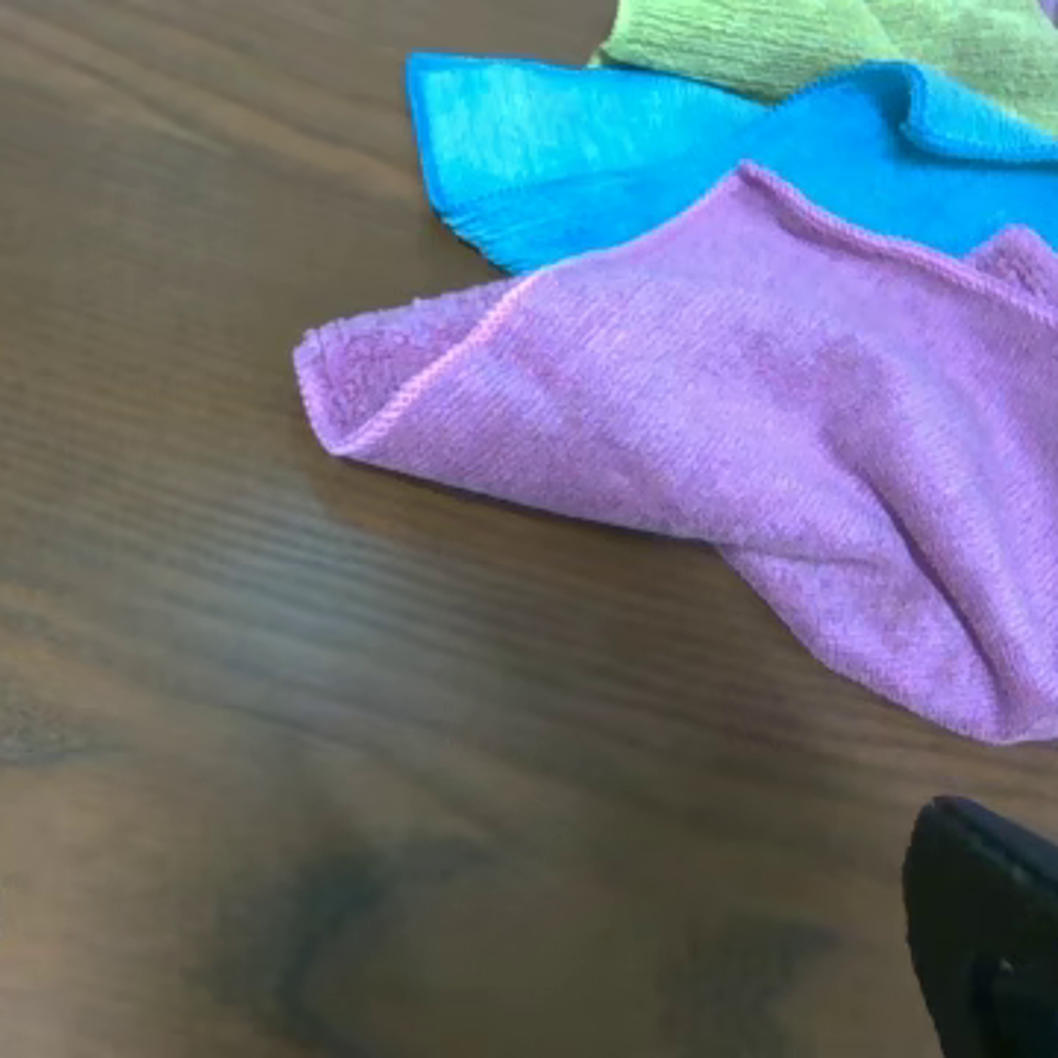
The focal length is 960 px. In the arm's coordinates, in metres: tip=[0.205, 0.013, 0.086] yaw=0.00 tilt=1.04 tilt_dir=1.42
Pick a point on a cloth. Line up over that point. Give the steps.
Cloth: at (1006, 498)
Spot straight below the gripper: (301, 1002)
Offset right in the image ≈ 0.160 m
Offset up in the image ≈ 0.113 m
Image right, in the arm's axes = (cos(yaw), sin(yaw)) = (cos(0.00), sin(0.00)) = (1.000, 0.000)
Image up, in the arm's axes = (-sin(yaw), cos(yaw)) = (0.000, 1.000)
Move = offset right × image right + offset up × image up = 0.160 × (1.000, 0.000) + 0.113 × (0.000, 1.000) = (0.160, 0.113) m
Goal = tip + move = (0.205, 0.013) + (0.160, 0.113) = (0.365, 0.126) m
Length of the move = √(0.160² + 0.113²) = 0.196 m
Lined up before moving (within 0.02 m)? 0.196 ≥ 0.02, so no
